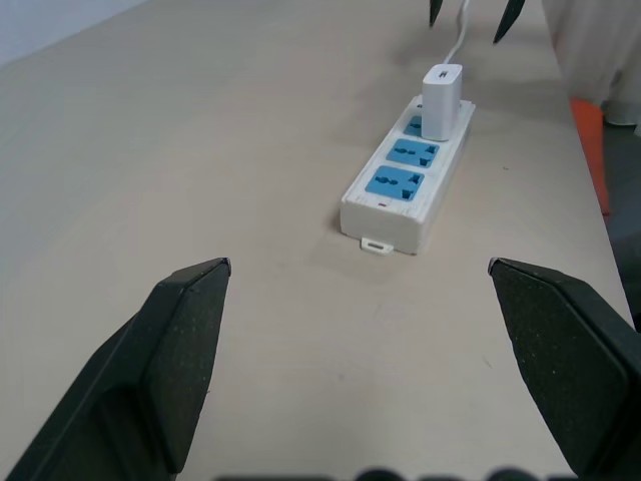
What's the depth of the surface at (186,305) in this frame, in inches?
approximately 3 inches

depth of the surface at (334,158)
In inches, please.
approximately 14 inches

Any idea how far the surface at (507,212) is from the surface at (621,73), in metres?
approximately 1.35 metres

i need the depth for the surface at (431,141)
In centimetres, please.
approximately 30 centimetres

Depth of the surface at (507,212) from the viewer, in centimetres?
approximately 29 centimetres

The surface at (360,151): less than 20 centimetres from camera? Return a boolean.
false

